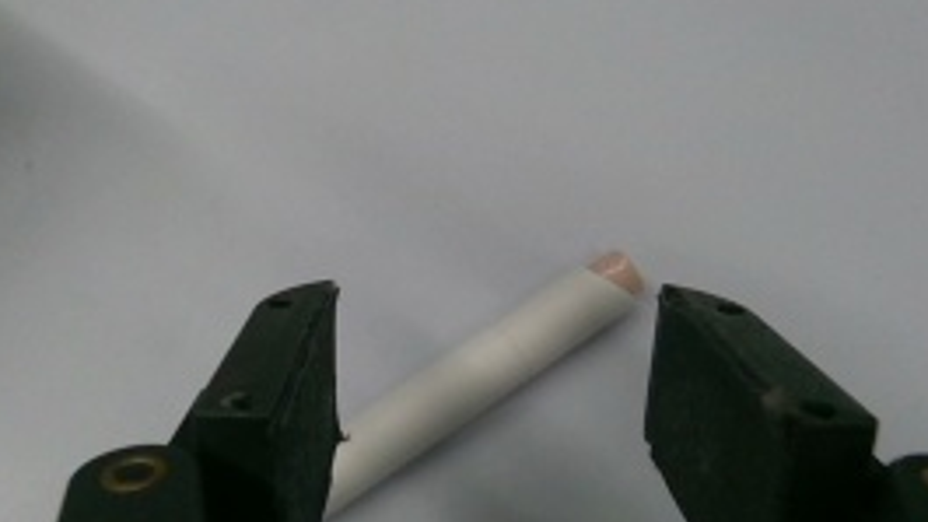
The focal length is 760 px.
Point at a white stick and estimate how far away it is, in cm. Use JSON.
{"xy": [485, 373], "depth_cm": 14.2}
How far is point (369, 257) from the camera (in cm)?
16.6
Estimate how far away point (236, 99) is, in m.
0.187
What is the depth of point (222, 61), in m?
0.193
